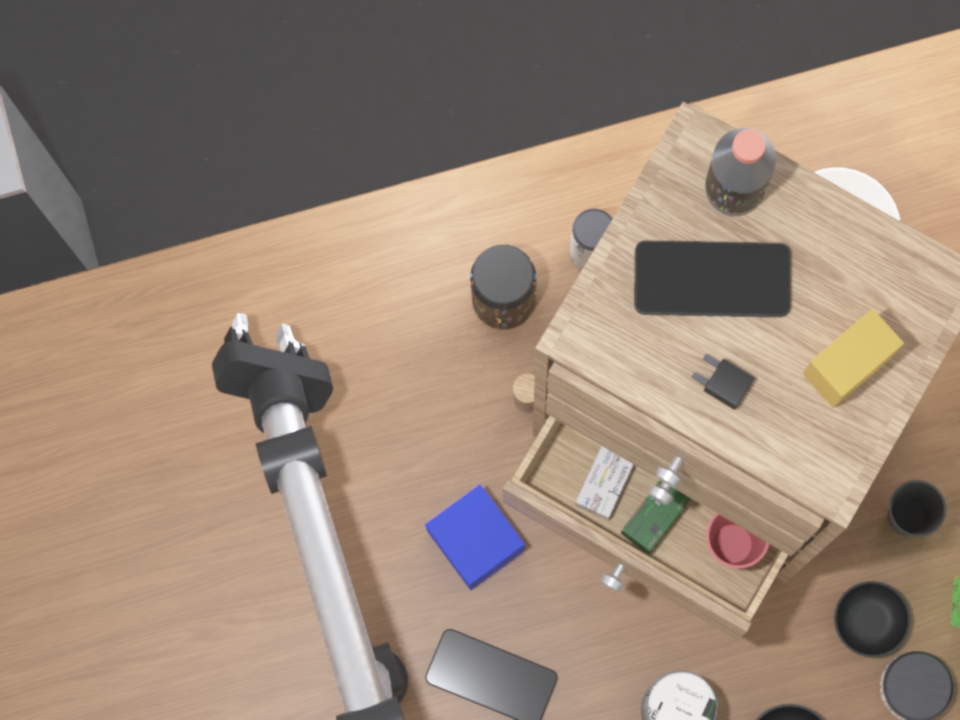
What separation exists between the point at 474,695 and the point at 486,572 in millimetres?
160

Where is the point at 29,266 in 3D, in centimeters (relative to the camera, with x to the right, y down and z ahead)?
(-66.9, -13.9, 383.8)

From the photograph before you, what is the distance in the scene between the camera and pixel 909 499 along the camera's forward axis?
10.412ft

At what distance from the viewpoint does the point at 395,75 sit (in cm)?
418.4

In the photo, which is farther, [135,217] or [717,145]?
[135,217]

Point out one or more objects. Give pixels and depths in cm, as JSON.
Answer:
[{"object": "bottle", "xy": [740, 171], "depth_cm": 249.5}, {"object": "cup", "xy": [916, 509], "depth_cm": 317.1}]

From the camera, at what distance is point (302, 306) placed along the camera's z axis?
3232 millimetres

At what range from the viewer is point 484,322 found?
321.3 centimetres

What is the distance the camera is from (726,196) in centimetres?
255.8

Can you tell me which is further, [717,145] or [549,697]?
[549,697]

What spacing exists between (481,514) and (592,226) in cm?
37.1

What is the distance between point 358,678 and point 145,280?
75.2 cm

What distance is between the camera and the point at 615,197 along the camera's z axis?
3250 millimetres

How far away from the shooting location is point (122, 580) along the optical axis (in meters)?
3.17

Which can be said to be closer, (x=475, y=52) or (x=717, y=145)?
(x=717, y=145)

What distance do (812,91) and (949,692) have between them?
771 millimetres

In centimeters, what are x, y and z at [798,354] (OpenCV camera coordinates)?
(32.1, -0.6, 260.2)

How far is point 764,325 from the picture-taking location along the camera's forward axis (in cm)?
260.8
